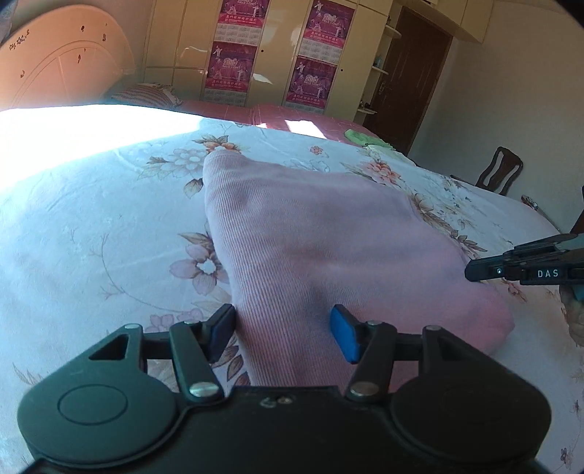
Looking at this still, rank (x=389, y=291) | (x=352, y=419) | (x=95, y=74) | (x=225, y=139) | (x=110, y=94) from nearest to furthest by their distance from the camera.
(x=352, y=419) < (x=389, y=291) < (x=225, y=139) < (x=95, y=74) < (x=110, y=94)

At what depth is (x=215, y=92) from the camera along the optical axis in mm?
2031

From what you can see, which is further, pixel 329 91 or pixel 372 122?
pixel 372 122

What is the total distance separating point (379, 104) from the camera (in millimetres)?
2733

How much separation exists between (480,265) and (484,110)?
3.089 metres

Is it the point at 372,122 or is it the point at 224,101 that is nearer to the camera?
the point at 224,101

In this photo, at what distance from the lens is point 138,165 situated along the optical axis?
10.95 inches

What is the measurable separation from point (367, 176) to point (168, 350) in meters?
0.401

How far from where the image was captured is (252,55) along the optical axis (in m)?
1.871

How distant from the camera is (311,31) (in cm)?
178.4

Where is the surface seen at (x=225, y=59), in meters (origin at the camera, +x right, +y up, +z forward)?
(-0.511, 1.585, 1.851)

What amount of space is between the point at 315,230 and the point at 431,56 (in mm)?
3609

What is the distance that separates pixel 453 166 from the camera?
263.7 centimetres

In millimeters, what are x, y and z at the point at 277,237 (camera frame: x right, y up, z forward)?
(-5, 7, 181)

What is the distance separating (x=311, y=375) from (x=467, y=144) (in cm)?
327.0

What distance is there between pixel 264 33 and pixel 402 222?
7.625ft

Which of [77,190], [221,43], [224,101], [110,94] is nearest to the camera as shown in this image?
[77,190]

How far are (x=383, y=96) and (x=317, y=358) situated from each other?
3325mm

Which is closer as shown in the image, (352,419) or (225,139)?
(352,419)

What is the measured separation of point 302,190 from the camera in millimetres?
241

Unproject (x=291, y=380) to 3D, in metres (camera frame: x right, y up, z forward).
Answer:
(0.003, -0.065, 0.124)

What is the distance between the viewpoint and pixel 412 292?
0.634ft

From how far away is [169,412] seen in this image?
0.050 metres
